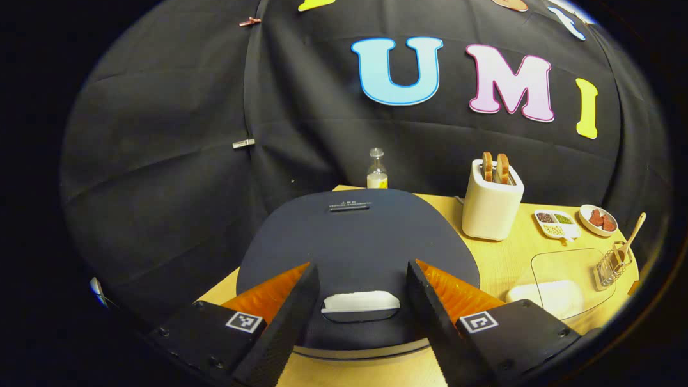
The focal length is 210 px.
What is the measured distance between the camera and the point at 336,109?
69.2 centimetres

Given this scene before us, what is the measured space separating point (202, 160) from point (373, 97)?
0.68 meters

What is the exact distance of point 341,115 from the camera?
695 mm

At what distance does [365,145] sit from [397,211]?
1.707 feet

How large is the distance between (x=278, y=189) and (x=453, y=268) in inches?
33.53

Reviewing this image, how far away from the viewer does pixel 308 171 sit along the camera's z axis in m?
0.84

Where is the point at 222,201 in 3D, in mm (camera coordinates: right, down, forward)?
(-503, 44, 734)

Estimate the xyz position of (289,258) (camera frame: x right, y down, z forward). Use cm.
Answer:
(-5.3, 7.0, 18.1)

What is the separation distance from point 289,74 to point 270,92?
0.417 ft

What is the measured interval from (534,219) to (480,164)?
281 mm

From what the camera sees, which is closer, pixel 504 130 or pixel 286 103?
pixel 504 130

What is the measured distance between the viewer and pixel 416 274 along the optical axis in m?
0.12

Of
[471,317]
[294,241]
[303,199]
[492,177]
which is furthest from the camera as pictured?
[492,177]

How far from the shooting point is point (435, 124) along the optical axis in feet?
1.91

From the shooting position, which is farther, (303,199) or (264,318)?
(303,199)

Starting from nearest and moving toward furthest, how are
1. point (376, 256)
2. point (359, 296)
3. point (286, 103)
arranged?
point (359, 296)
point (376, 256)
point (286, 103)

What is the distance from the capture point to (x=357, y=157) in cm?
73.6

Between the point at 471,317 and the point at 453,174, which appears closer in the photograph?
the point at 471,317

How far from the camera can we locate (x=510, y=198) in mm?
317

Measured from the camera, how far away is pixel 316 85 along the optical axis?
679 mm

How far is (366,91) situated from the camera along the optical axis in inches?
24.65

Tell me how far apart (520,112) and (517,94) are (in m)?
0.07

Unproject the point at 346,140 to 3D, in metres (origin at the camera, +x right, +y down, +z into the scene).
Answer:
(0.008, -0.220, 0.726)
